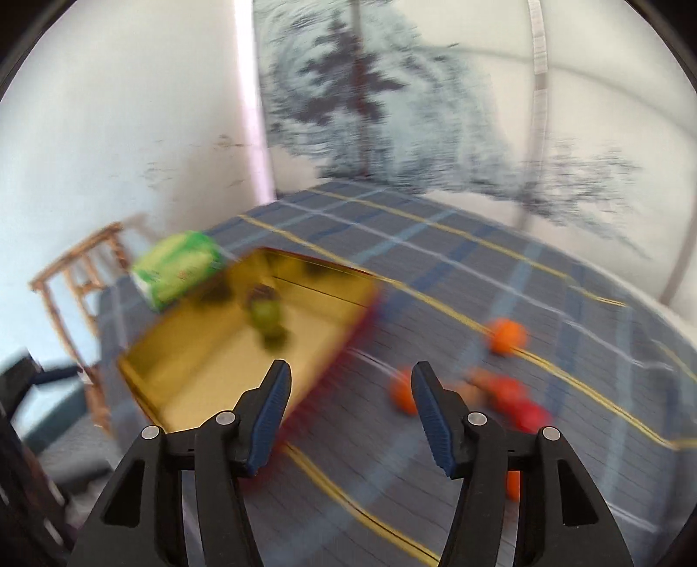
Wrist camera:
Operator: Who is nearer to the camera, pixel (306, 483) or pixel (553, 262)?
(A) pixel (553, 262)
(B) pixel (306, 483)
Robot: (B)
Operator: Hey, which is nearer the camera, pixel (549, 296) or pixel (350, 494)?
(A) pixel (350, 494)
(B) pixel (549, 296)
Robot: (A)
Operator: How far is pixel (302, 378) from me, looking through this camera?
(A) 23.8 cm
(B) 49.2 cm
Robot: (A)
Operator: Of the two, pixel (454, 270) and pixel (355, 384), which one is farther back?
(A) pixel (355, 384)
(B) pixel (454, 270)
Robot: (B)
